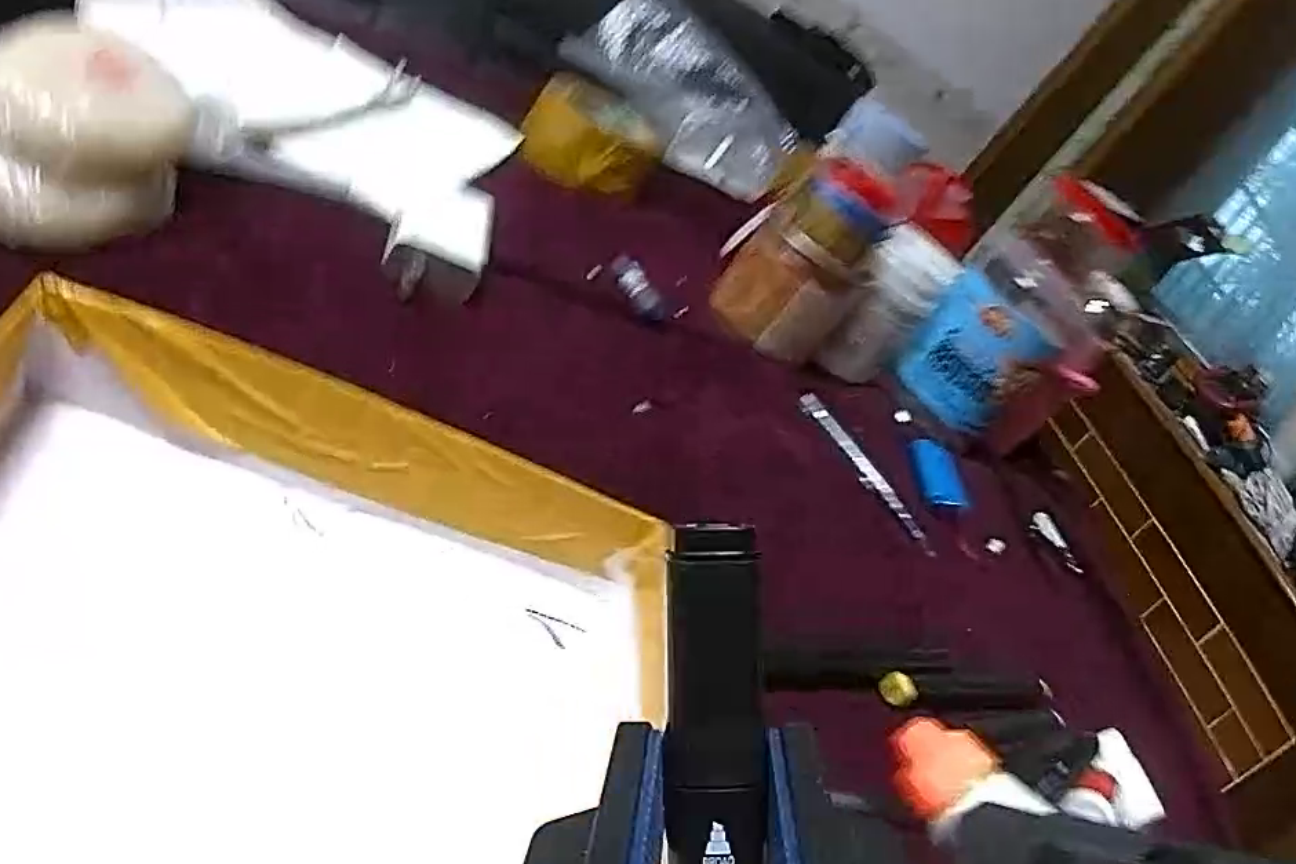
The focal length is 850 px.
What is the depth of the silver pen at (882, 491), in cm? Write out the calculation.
Real span ≈ 13.0 cm
Edge pixels: (804, 393), (932, 555)
Span in the image = √((932 − 804)² + (555 − 393)²) = 206 px
Distance = focal length × real span ÷ span in the image = 850 × 13.0 ÷ 206 = 53.6 cm
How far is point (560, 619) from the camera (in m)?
0.28
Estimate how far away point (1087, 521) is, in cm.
71.9
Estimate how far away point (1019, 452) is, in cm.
73.2
